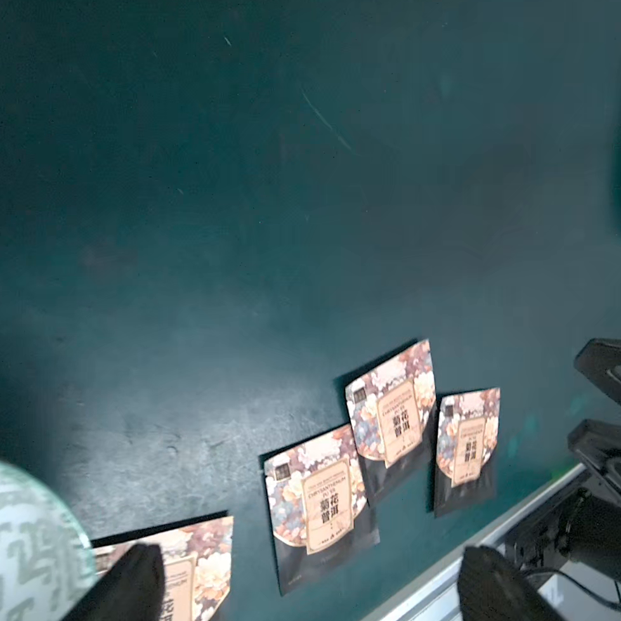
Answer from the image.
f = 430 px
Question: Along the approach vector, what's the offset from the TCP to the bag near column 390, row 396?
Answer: The bag near column 390, row 396: 18.1 cm.

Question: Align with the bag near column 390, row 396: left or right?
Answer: The answer is right.

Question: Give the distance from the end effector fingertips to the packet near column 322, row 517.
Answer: approx 18.9 cm

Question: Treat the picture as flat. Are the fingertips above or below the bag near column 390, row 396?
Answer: The fingertips appear below the bag near column 390, row 396 in the picture.

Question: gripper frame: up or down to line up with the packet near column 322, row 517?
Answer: The gripper should go down.

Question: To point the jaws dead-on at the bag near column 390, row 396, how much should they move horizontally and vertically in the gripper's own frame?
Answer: The gripper should go 5.3 cm to the right and 8.4 cm down.

